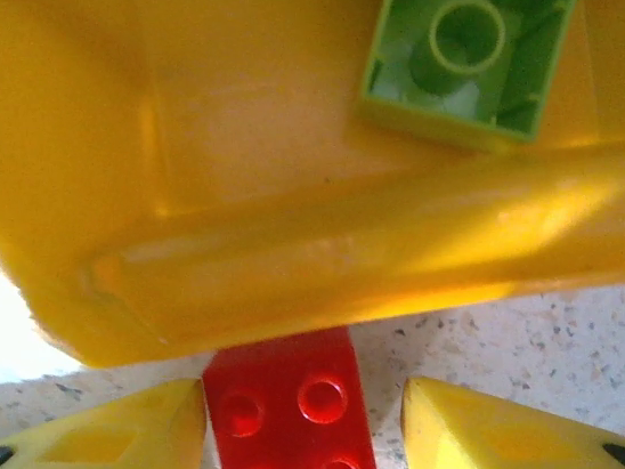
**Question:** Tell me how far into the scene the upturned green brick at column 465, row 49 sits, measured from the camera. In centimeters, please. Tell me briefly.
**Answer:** 9.5 centimeters.

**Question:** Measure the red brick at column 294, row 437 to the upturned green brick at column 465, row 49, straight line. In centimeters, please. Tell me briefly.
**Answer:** Estimated: 8.7 centimeters.

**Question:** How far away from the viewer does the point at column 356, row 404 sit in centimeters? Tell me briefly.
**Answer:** Roughly 8.9 centimeters.

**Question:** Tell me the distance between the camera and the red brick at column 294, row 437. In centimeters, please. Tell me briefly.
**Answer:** Somewhere near 8.8 centimeters.

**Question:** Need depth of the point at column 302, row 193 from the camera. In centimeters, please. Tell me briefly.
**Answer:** 10.0 centimeters, roughly.

